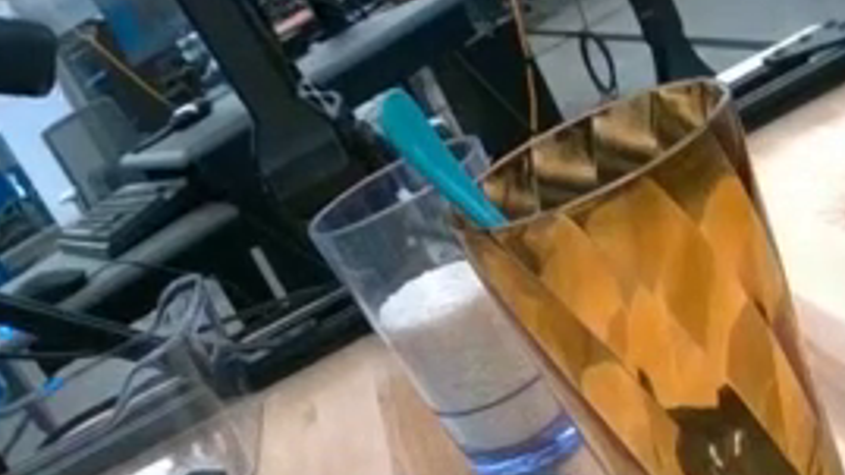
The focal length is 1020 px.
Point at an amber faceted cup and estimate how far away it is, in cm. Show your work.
Pixel: (689, 341)
Opposite edges: (569, 404), (795, 319)
Size in the image = sqrt((795 - 569)^2 + (404 - 319)^2) = 241 px
Real size: about 6.9 cm
Distance from the camera = focal length * real size / size in the image = 1020 * 6.9 / 241 = 29.2 cm
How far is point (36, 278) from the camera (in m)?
1.45
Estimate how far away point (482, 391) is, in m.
0.46
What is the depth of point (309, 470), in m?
0.63
